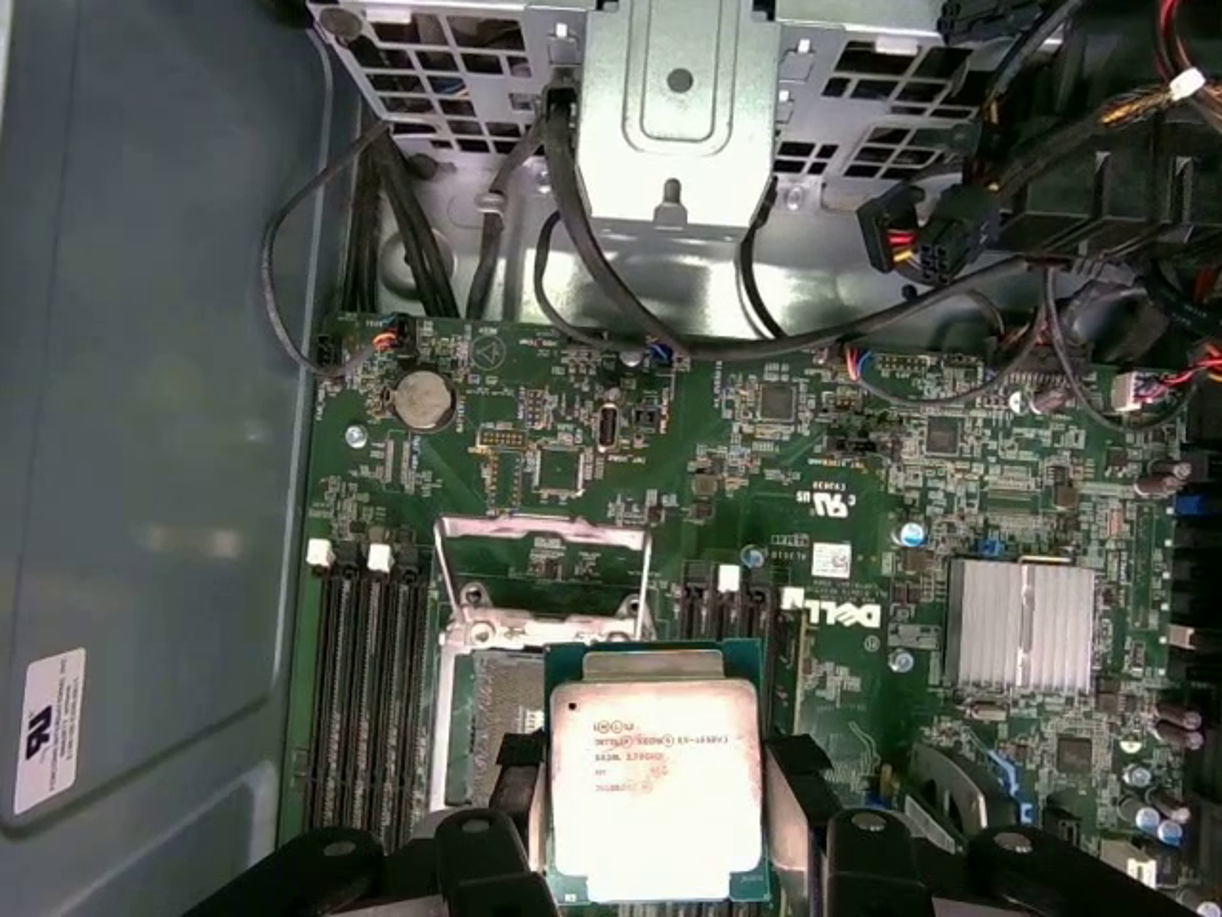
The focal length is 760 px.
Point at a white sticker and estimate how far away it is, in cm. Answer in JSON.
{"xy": [48, 749], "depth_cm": 15.4}
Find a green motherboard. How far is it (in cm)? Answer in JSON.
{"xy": [778, 488], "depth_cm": 26.3}
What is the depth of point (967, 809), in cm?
19.9
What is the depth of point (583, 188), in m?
0.186
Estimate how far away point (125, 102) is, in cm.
15.9
